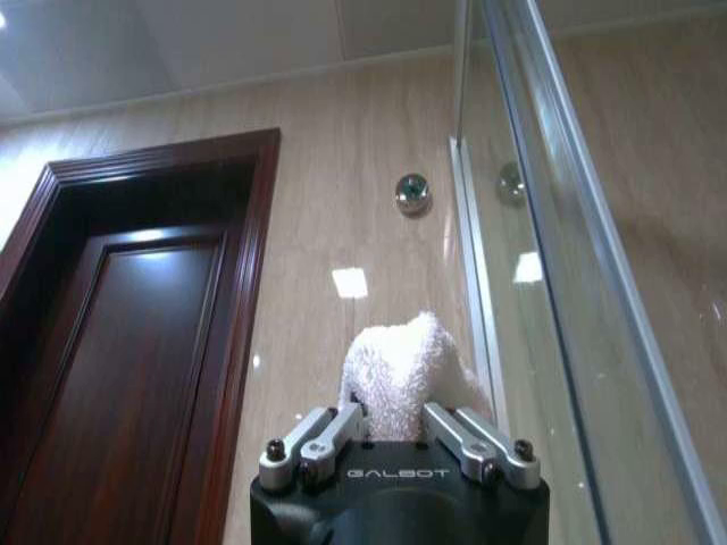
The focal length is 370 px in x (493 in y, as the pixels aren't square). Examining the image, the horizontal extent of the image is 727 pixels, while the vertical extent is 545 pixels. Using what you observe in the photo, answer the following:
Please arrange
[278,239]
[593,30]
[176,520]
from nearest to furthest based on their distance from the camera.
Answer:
[176,520], [278,239], [593,30]

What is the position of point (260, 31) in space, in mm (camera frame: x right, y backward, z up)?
(-351, -1186, 613)

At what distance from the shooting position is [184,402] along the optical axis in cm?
95.2

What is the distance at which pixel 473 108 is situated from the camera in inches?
33.31

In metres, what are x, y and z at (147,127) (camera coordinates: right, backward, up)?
(-0.791, -1.293, 0.409)

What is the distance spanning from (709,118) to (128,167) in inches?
67.12

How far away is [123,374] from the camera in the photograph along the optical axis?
101.2cm

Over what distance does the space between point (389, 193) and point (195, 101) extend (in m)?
0.812

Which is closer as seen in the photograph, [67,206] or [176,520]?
[176,520]

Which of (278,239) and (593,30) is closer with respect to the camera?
(278,239)

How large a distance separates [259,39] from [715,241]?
51.94 inches

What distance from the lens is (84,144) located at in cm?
130.8

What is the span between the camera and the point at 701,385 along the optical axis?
681mm

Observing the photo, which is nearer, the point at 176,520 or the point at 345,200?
the point at 176,520

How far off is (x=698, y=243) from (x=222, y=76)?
143.6 cm

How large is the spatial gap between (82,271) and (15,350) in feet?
0.789

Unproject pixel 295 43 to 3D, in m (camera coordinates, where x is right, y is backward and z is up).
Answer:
(-0.240, -1.212, 0.594)

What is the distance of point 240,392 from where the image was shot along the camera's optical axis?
0.820 m

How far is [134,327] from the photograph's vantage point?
107.2 cm

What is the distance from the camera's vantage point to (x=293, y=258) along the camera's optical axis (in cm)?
96.9

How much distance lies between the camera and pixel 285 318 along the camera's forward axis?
2.945 feet

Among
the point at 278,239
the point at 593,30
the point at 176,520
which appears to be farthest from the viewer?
the point at 593,30

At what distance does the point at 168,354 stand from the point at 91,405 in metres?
0.224
